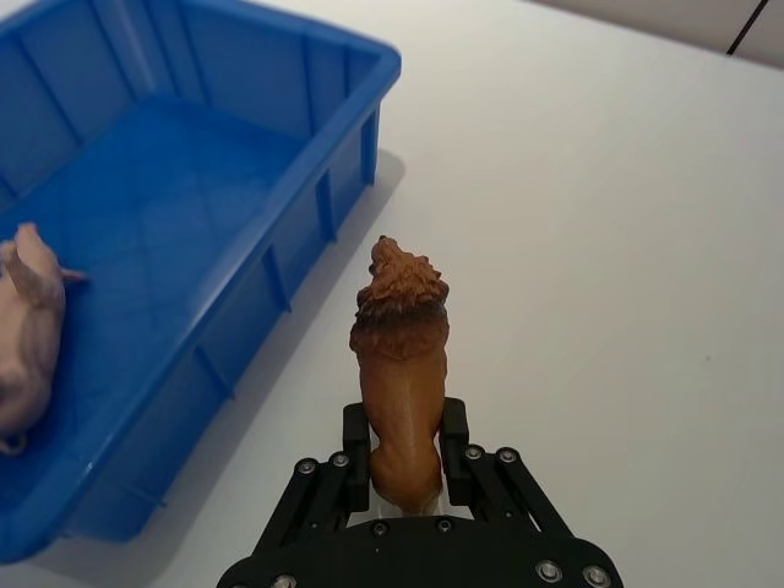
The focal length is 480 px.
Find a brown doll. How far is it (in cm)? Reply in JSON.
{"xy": [403, 355], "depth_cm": 15.6}
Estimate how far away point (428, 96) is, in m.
0.33
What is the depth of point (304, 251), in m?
0.23
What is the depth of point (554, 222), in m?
0.28
